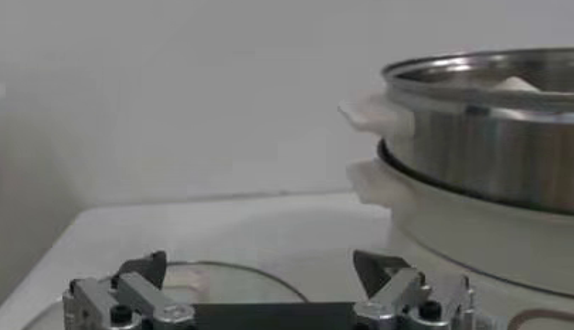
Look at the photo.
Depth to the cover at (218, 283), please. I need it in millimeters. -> Looks like 491 mm.
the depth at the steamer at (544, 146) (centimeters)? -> The steamer at (544, 146) sits about 28.7 cm away.
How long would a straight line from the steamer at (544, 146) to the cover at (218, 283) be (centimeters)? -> roughly 33.1 cm
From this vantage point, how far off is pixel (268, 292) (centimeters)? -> The depth is 47.0 cm.
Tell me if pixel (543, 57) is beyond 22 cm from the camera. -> Yes
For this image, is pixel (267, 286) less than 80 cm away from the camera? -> Yes
